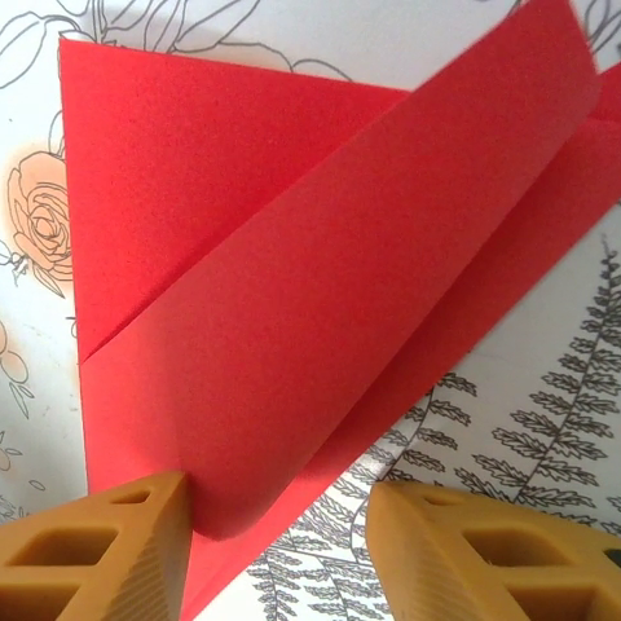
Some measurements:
**Question:** For the fingers to point straight at the paper at <239, 348>, how much horizontal and vertical travel is needed?
**Answer:** Left 8mm / up 30mm.

